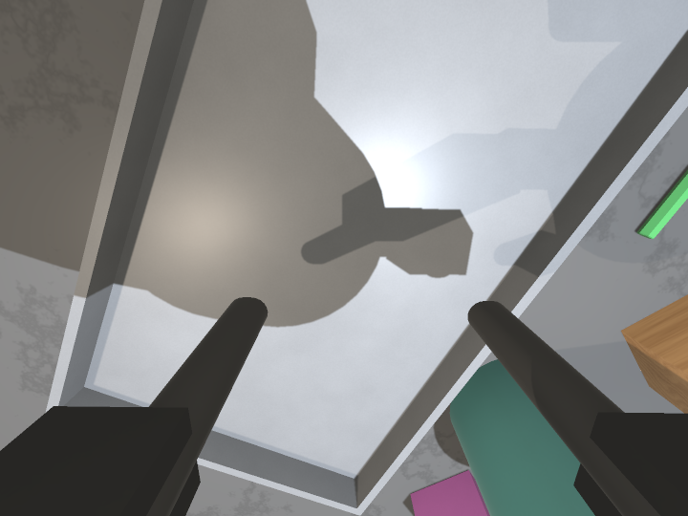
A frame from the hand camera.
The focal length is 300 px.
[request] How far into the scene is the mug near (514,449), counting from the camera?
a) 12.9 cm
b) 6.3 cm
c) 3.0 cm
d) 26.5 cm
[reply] a
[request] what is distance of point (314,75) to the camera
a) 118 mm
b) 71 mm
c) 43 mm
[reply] a
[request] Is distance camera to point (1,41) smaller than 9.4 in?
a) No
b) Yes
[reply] b
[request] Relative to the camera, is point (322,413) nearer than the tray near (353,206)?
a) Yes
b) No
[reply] b
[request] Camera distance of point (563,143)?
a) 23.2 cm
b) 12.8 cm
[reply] b
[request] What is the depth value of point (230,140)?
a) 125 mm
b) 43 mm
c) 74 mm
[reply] a
